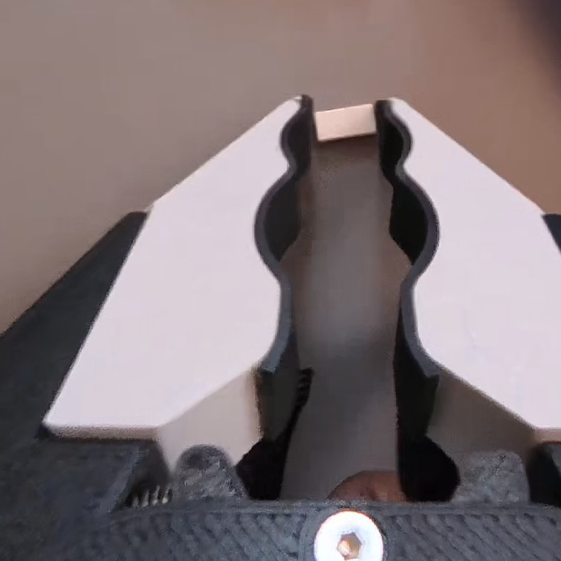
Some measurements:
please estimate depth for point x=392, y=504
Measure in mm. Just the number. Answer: 59
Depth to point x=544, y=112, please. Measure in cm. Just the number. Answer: 14.2
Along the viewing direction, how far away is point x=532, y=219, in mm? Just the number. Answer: 91
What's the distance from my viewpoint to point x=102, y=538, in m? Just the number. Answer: 0.059
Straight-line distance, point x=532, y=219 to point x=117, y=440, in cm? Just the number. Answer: 6.8
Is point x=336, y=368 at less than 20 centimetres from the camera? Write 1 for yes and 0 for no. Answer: 1
